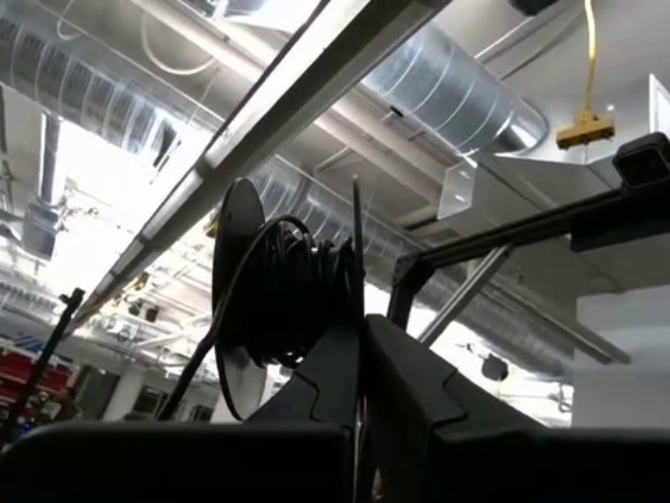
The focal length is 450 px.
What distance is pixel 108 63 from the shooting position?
2.29 m

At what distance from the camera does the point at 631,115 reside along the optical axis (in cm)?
155.1

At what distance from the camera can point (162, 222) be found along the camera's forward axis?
244.9cm

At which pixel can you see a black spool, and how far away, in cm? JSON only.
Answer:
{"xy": [282, 302], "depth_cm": 12.0}

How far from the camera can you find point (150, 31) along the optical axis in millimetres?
2215

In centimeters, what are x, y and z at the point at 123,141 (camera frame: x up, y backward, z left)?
(61.0, -245.9, 117.9)

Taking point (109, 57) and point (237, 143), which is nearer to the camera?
point (237, 143)

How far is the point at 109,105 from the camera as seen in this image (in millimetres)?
2320

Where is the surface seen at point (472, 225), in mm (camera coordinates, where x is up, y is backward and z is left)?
(122, -2177, -648)

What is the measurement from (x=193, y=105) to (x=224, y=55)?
0.43 m

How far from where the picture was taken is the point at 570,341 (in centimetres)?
355.7

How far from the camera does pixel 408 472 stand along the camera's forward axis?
6.8cm

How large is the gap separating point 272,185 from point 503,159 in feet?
4.31

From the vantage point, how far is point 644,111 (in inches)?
59.76

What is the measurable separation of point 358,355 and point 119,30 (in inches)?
106.48

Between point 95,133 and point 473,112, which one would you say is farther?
point 95,133

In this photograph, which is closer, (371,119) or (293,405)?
(293,405)

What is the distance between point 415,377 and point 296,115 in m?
1.40
